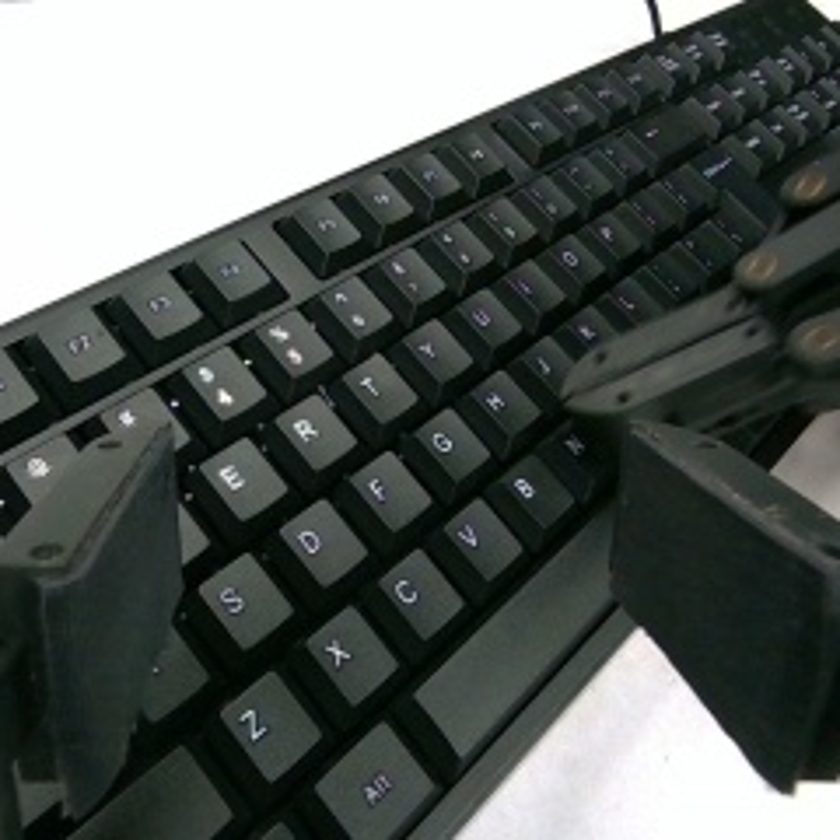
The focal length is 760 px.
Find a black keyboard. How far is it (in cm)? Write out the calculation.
Position in the image: (348, 341)
Endpoints: (246, 217), (496, 783)
Apparent size = √((496 - 246)² + (783 - 217)²) = 619 px
Real size ≈ 13.3 cm
Depth = focal length × real size / apparent size = 760 × 13.3 / 619 = 16.3 cm
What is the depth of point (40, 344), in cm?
14.8
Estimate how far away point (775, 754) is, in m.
0.074
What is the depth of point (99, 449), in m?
0.092
